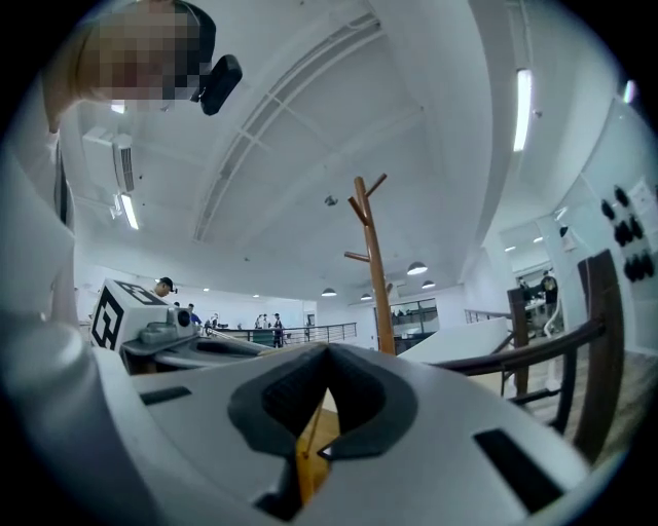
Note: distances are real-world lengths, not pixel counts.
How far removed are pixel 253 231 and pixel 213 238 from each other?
4.582ft

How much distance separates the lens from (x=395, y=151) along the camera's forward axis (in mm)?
2090

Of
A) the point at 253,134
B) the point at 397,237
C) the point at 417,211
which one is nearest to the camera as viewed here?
the point at 253,134

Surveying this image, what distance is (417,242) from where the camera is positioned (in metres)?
4.758

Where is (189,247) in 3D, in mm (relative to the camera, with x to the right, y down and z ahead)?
(-3988, -483, 3487)

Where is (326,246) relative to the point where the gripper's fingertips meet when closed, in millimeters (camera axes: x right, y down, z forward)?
(-128, -622, 4733)

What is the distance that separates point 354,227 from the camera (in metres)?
4.061

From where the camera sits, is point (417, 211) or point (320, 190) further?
point (417, 211)

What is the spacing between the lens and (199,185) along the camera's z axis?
2.058 meters

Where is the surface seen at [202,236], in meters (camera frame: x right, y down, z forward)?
(-3.440, -0.732, 3.422)

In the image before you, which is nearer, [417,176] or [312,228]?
[417,176]

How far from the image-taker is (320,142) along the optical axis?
194.9 cm

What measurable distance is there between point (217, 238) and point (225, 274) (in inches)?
42.96

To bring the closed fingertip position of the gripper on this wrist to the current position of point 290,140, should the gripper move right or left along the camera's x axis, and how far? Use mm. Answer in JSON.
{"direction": "left", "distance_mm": 577}

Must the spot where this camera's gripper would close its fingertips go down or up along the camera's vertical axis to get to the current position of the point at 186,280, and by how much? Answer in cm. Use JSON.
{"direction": "down", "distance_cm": 42.1}

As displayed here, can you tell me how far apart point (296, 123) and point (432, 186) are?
2825 millimetres

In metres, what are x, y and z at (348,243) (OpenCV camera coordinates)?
(0.541, -0.630, 4.800)

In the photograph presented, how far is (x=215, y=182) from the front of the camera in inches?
80.52

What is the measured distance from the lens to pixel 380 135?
182.3 centimetres

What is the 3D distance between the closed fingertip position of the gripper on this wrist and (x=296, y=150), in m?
2.692

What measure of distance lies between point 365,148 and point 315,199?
1425 mm

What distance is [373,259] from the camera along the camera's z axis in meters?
0.399

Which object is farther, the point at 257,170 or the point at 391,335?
the point at 257,170

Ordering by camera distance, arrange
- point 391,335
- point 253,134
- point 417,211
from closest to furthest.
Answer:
1. point 391,335
2. point 253,134
3. point 417,211

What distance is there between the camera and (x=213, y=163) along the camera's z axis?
1757 millimetres

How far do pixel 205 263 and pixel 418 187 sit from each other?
576.2 cm

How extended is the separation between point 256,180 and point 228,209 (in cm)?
109.8
